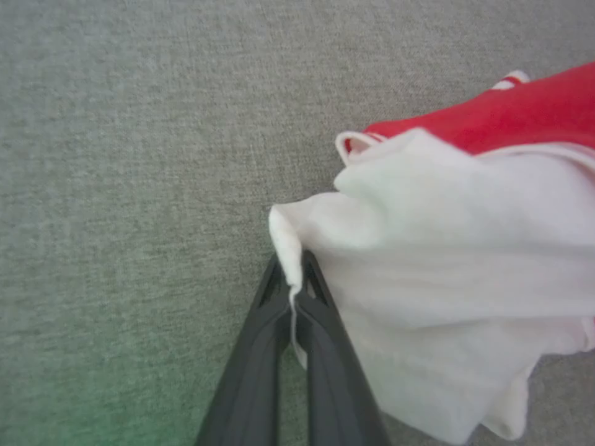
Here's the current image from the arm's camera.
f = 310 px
- When you look at this picture and think about how far things are from the camera, which would you say is nearer, point (202, 261) or point (507, 49)?
- Point (202, 261).
- Report the depth value at point (39, 360).
- 7.8 cm.
- How far is point (198, 159) from where the picture was taken?
- 10.0 cm.
